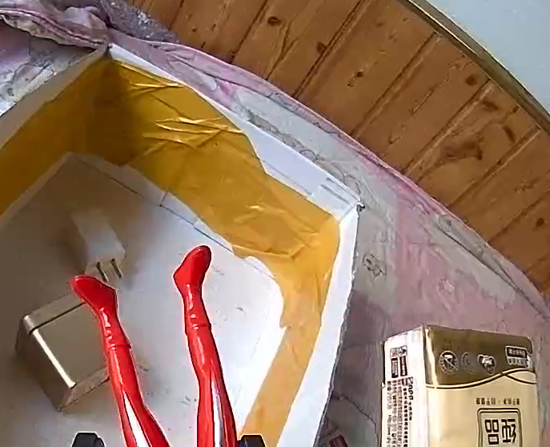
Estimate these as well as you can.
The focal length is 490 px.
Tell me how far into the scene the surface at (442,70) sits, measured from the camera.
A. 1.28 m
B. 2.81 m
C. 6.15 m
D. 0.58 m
D. 0.58 m
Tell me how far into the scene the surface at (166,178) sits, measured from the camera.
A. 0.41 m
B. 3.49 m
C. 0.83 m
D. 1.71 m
A. 0.41 m
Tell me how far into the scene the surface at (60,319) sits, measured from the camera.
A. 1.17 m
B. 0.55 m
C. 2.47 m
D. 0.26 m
D. 0.26 m
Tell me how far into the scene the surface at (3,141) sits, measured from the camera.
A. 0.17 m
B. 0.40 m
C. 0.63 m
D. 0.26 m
D. 0.26 m
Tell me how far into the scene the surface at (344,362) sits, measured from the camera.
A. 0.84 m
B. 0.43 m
B. 0.43 m
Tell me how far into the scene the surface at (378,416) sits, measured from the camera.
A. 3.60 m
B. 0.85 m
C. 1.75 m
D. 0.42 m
D. 0.42 m
